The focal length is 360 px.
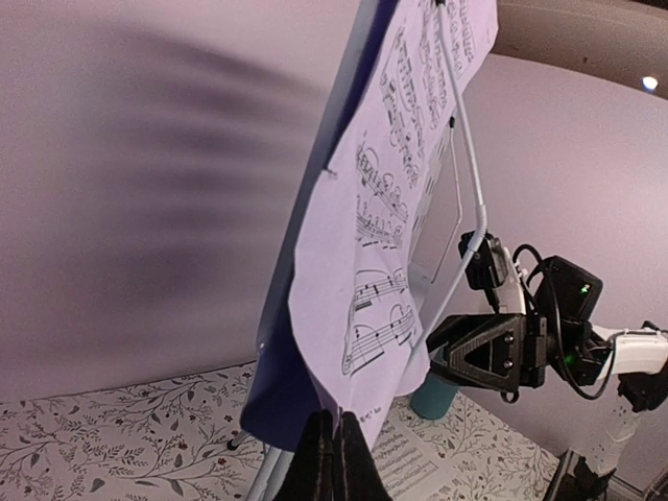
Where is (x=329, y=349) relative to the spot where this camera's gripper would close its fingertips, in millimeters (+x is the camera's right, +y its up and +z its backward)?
(-1, 24, -1)

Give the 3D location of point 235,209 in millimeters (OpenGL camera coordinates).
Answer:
(-176, 68, -641)

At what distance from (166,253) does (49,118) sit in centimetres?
30.2

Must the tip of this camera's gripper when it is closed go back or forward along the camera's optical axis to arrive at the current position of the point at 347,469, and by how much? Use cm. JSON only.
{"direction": "back", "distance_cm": 3.0}

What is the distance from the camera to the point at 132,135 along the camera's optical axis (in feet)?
1.503

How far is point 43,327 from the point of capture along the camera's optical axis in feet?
1.476

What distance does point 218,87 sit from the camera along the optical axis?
20.50 inches

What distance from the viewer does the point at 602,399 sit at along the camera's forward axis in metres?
0.669

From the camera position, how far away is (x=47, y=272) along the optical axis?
433 millimetres

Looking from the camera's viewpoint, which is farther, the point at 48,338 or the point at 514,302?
the point at 48,338

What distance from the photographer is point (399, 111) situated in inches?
5.22

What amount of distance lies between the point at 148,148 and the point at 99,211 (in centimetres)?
12.3

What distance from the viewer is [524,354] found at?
0.265 metres

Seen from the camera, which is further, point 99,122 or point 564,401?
point 564,401

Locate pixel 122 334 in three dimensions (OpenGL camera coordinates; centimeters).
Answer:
(-38.3, -16.3, -56.7)

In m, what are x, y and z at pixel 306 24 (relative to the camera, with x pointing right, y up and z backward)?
(-0.045, 0.409, -0.571)

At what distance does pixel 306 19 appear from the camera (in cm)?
56.6

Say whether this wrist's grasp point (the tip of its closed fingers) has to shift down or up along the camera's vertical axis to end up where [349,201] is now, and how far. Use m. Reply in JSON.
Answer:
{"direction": "up", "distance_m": 0.064}

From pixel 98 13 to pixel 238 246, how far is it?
1.586ft

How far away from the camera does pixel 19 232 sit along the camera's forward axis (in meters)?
0.382

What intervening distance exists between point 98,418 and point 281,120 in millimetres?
651

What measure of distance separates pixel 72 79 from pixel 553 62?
3273 millimetres

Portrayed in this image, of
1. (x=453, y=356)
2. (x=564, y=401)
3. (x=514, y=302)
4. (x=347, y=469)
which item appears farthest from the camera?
(x=564, y=401)

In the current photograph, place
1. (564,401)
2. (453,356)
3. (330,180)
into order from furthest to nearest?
(564,401)
(453,356)
(330,180)

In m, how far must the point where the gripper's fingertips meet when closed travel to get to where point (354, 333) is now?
0.035

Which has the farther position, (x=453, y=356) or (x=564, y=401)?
(x=564, y=401)

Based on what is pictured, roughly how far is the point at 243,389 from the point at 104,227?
1.463ft
